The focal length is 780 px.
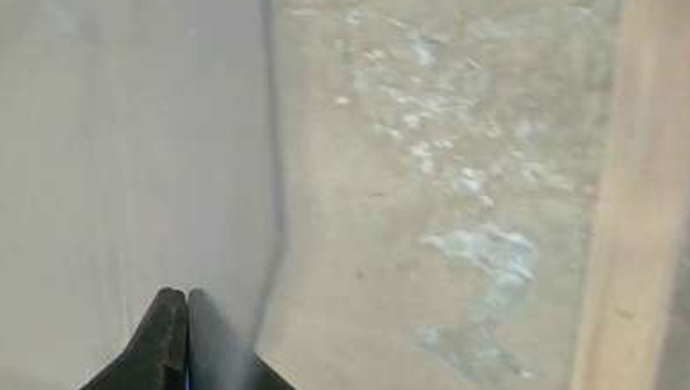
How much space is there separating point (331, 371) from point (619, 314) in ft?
0.320

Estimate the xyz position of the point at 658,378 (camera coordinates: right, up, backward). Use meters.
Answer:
(0.087, -0.052, -0.237)

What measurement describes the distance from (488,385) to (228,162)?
110mm

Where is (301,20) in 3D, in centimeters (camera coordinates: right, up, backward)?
(-1.3, 4.9, -22.3)

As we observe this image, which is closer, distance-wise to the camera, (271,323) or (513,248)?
(513,248)

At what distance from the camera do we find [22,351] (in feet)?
1.114

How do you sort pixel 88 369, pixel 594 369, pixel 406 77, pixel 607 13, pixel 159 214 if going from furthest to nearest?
pixel 88 369 → pixel 159 214 → pixel 594 369 → pixel 406 77 → pixel 607 13

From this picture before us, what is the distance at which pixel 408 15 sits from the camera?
0.213 metres

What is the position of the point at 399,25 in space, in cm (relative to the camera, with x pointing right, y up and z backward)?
(1.3, 4.5, -21.5)

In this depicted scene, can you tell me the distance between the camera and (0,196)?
29.7cm

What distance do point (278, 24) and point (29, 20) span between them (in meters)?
0.093

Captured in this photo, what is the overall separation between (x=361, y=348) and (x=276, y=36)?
0.110 metres

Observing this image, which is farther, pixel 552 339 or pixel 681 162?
pixel 552 339

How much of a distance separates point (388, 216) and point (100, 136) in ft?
0.346

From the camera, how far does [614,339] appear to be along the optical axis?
236mm

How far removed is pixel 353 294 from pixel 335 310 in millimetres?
10

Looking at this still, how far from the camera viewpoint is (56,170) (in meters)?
0.280

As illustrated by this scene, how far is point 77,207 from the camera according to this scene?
286 millimetres

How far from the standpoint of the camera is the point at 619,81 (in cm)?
20.4

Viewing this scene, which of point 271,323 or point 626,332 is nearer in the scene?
point 626,332

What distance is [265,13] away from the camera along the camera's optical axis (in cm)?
22.6

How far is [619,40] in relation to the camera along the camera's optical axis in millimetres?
200

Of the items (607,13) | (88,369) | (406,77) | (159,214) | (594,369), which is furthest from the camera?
(88,369)
